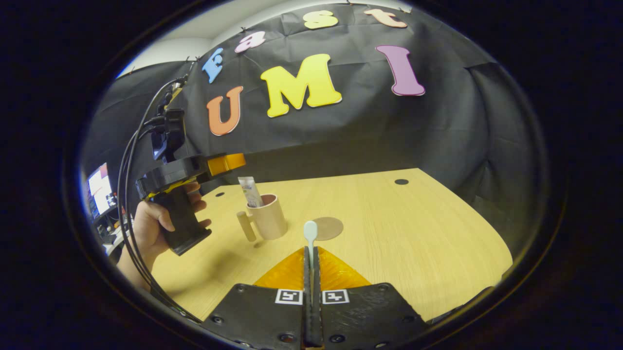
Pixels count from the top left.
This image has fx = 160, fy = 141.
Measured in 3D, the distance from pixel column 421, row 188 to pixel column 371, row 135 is 309 mm.
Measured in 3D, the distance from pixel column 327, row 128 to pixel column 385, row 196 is 387 mm.
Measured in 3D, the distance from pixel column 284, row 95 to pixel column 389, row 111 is 471 mm.
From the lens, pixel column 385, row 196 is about 442 mm away.
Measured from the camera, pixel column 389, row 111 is 512 mm away.
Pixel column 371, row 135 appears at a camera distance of 585 mm.
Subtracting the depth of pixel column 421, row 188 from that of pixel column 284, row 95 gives 191 mm.
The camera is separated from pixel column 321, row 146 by 661 mm.
